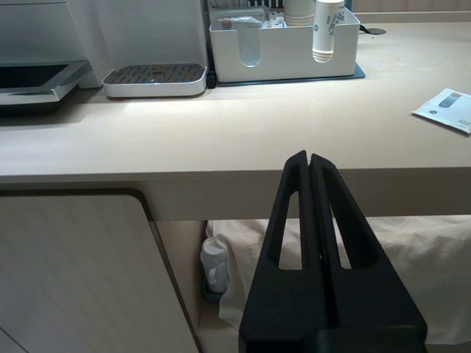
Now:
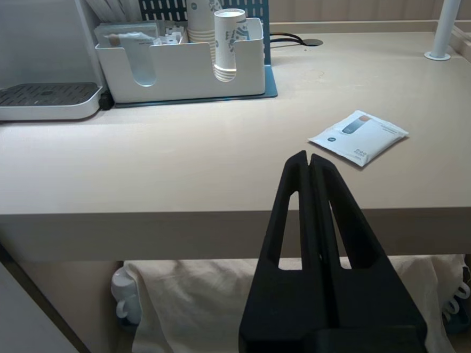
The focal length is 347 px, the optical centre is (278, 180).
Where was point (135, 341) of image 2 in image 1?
[221, 307]
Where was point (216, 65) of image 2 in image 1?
[314, 48]
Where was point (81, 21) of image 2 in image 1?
[197, 6]
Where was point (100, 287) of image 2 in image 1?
[193, 255]
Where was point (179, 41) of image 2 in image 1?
[284, 25]
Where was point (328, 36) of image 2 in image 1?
[390, 26]
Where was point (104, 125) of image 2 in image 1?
[214, 101]
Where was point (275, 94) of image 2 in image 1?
[363, 75]
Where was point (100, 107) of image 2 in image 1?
[207, 85]
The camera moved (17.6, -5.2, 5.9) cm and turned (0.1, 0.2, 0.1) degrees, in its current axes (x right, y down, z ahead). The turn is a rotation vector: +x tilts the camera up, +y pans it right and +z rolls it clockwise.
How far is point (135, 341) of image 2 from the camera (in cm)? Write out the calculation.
Same point in image 1: (221, 307)
Lens distortion: small
Without the rotation = (221, 307) rotated by (-0.1, -0.2, -0.1) degrees = (220, 308)
Parallax in x = 220 - 135 = 85 px
Pixels from centre = 220 - 278 = -58 px
Depth = (focal length · move right - pixels from centre · move ahead) / parallax = (347 · 17.6 - (-58) · 5.9) / 85 = (6107.2 - (-342.2)) / 85 = 6449.4 / 85 = 75.9 cm
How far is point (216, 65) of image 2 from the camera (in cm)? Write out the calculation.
Same point in image 1: (314, 48)
Lens distortion: small
Without the rotation = (314, 48) rotated by (-0.1, -0.2, -0.1) degrees = (313, 49)
Parallax in x = 313 - 216 = 97 px
Pixels from centre = 313 - 278 = 35 px
Depth = (focal length · move right - pixels from centre · move ahead) / parallax = (347 · 17.6 - 35 · 5.9) / 97 = (6107.2 - 206.5) / 97 = 5900.7 / 97 = 60.8 cm
